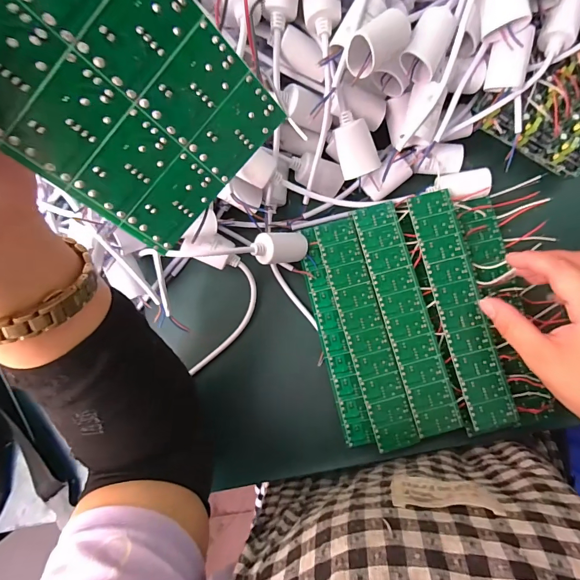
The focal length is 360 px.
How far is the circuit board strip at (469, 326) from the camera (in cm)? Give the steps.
Endpoints: (424, 194), (497, 429)
True span: about 20.9 cm
Span in the image = sqrt((497 - 424)^2 + (429 - 194)^2) = 246 px
Distance = focal length * true span / span in the image = 360 * 20.9 / 246 = 30.6 cm
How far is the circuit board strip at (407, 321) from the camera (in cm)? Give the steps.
Endpoints: (371, 206), (442, 433)
True span: about 20.5 cm
Span in the image = sqrt((442 - 371)^2 + (433 - 206)^2) = 238 px
Distance = focal length * true span / span in the image = 360 * 20.5 / 238 = 31.0 cm
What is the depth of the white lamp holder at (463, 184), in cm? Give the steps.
Endpoints: (434, 189), (492, 178)
True span: about 5.4 cm
Span in the image = sqrt((492 - 434)^2 + (189 - 178)^2) = 59 px
Distance = focal length * true span / span in the image = 360 * 5.4 / 59 = 32.9 cm
